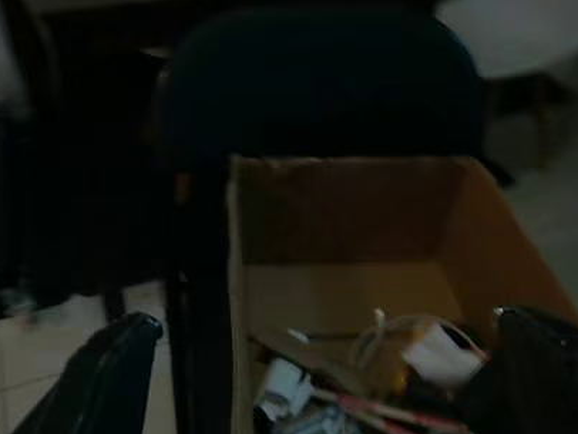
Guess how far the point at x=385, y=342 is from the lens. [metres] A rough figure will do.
0.72
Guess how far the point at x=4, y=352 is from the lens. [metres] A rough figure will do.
1.19
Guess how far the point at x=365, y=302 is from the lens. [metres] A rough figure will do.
0.78
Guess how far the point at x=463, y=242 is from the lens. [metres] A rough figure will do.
0.78
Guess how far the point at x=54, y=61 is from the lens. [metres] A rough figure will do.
0.82
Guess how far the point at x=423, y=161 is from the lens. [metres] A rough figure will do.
0.75
